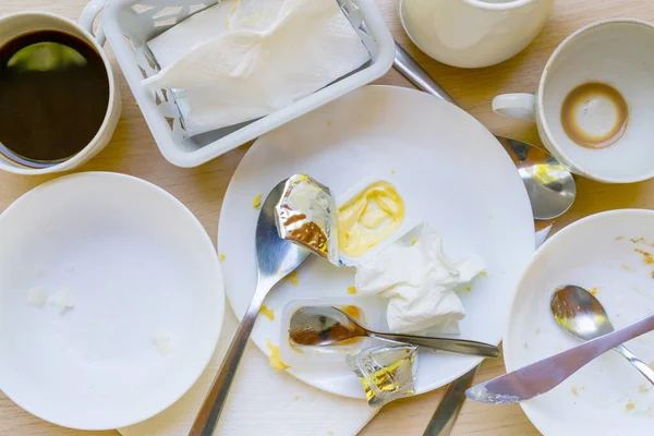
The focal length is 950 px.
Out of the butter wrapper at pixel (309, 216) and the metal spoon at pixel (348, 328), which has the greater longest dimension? metal spoon
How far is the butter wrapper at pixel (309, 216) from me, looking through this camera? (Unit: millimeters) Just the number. 604
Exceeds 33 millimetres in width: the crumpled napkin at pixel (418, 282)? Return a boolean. True
